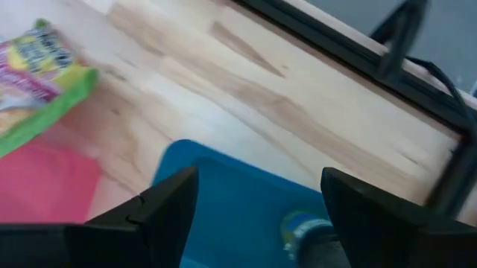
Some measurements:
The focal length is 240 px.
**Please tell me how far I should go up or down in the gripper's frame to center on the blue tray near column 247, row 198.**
down 0.099 meters

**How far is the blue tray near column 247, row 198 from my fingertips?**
0.159 meters

